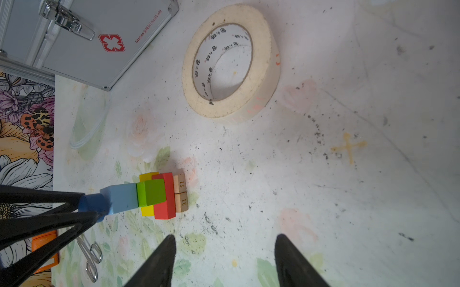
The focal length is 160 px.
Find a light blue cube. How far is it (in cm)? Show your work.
Pixel: (120, 194)
Edges: (117, 185), (123, 211)
Size in the image = √((123 − 117)² + (211 − 185)²) = 27 px
Physical size ≈ 3.0 cm
Distance = focal length × physical size ÷ size in the image = 160 × 3.0 ÷ 27 = 17.8 cm
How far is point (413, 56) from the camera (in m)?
0.127
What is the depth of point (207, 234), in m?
0.220
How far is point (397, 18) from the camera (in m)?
0.133
